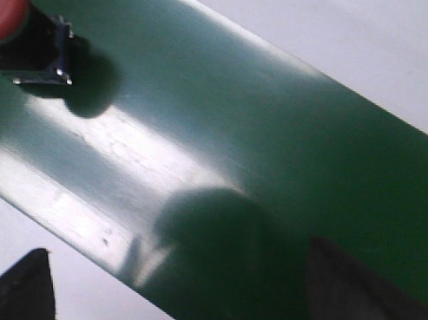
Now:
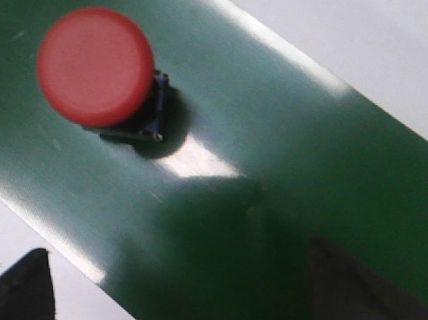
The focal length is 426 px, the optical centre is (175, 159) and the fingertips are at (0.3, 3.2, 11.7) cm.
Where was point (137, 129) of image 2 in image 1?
[42, 67]
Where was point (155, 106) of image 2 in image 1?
[53, 42]
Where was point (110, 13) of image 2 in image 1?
out of view
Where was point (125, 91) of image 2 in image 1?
[2, 12]
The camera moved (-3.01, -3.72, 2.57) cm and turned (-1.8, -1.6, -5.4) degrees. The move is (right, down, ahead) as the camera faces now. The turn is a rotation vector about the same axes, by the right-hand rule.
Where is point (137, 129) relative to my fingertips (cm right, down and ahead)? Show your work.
Match in image 1: (42, 67)
Lens distortion: small
With the camera's turn undone = (42, 67) rotated by (1.8, 1.6, 5.4) degrees = (64, 42)
Shift in y = 42 − 129 = -87 px
Pixels from centre = 42 − 159 = -117 px
Depth = (focal length × move down − pixels from centre × move ahead) ÷ shift = (426 × (-3.72) − (-117) × 2.57) ÷ (-87) = (-1584.72 − (-300.69)) ÷ (-87) = -1284.03 ÷ (-87) = 14.8 cm
Right of the camera = (x − centre x) × depth ÷ focal length = (137 − 175) × 14.8 ÷ 426 = -1.3 cm
Down from the camera = (y − centre y) × depth ÷ focal length = (129 − 159) × 14.8 ÷ 426 = -1.0 cm
From the fingertips = (right, down, depth) − fingertips = (-1.3, -1.0, 14.8) − (0.3, 3.2, 11.7) = (-1.6, -4.2, 3.1) cm
Would the fingertips close on that exact spot? no
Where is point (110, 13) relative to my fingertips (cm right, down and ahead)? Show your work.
Match in image 1: out of view, so can't triangulate
Estimated depth ≈ 11.1 cm
Right of the camera = (x − centre x) × depth ÷ focal length = (110 − 175) × 11.1 ÷ 426 = -1.7 cm
Down from the camera = (y − centre y) × depth ÷ focal length = (13 − 159) × 11.1 ÷ 426 = -3.8 cm
From the fingertips = (right, down, depth) − fingertips = (-1.7, -3.8, 11.1) − (0.3, 3.2, 11.7) = (-2.0, -7.0, -0.6) cm
Would the fingertips close on that exact spot? no
